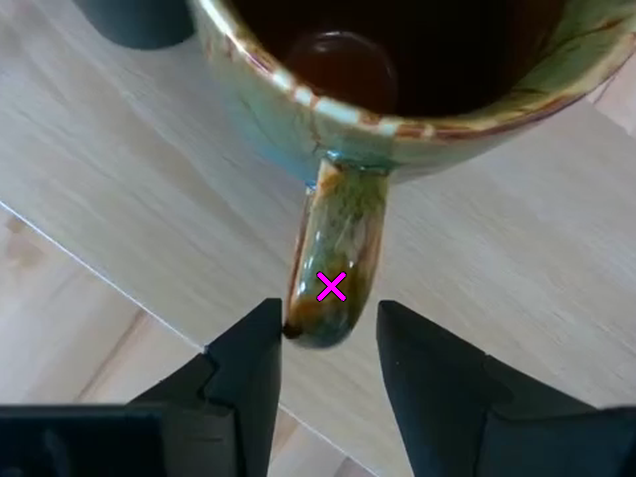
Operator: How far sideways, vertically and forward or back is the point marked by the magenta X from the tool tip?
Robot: 2 mm to the left, 15 mm up, 14 mm back.
